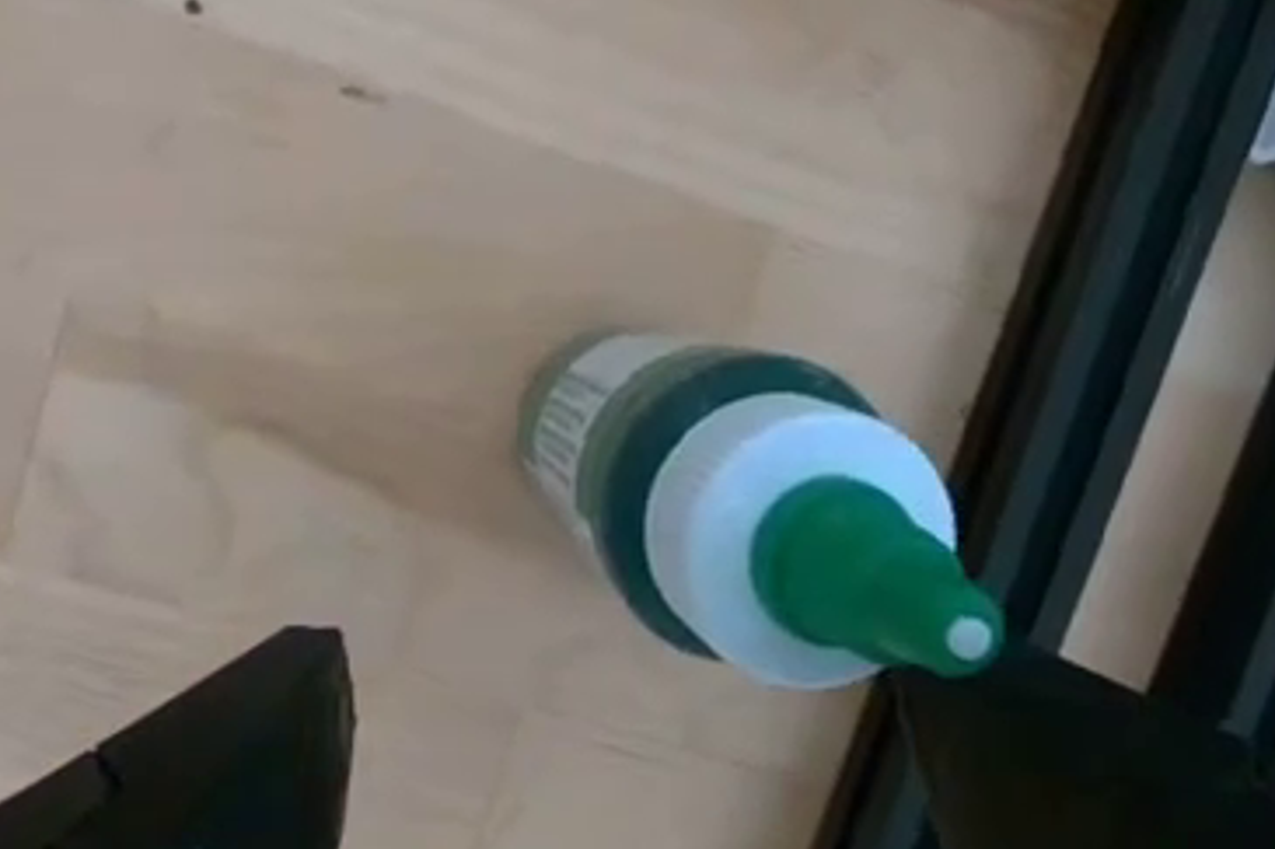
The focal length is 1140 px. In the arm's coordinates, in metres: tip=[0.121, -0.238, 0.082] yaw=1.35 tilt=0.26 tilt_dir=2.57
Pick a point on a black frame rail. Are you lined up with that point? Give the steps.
Black frame rail: pixel (1042, 490)
Where the gripper would land: (600, 603)
Gap right in the image ≈ 0.085 m
Gap up in the image ≈ 0.005 m
Image right, in the arm's axes = (cos(yaw), sin(yaw)) = (cos(1.35), sin(1.35)) = (0.219, 0.976)
Image up, in the arm's axes = (-sin(yaw), cos(yaw)) = (-0.976, 0.219)
Move = gap right × image right + gap up × image up = 0.085 × (0.219, 0.976) + 0.005 × (-0.976, 0.219) = (0.014, 0.084) m
New position = tip + move = (0.121, -0.238) + (0.014, 0.084) = (0.135, -0.154) m
Distance to move = √(0.014² + 0.084²) = 0.085 m
Lined up (within 0.02 m)? 0.085 ≥ 0.02, so no
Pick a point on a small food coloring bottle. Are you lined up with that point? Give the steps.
Small food coloring bottle: pixel (745, 508)
Where the gripper would land: (600, 603)
Gap right in the image ≈ 0.010 m
Gap up in the image ≈ 0.015 m
Image right, in the arm's axes = (cos(yaw), sin(yaw)) = (cos(1.35), sin(1.35)) = (0.219, 0.976)
Image up, in the arm's axes = (-sin(yaw), cos(yaw)) = (-0.976, 0.219)
Move = gap right × image right + gap up × image up = 0.010 × (0.219, 0.976) + 0.015 × (-0.976, 0.219) = (-0.012, 0.013) m
New position = tip + move = (0.121, -0.238) + (-0.012, 0.013) = (0.109, -0.225) m
Distance to move = √((-0.012)² + 0.013²) = 0.018 m
Lined up (within 0.02 m)? 0.018 < 0.02, so yes
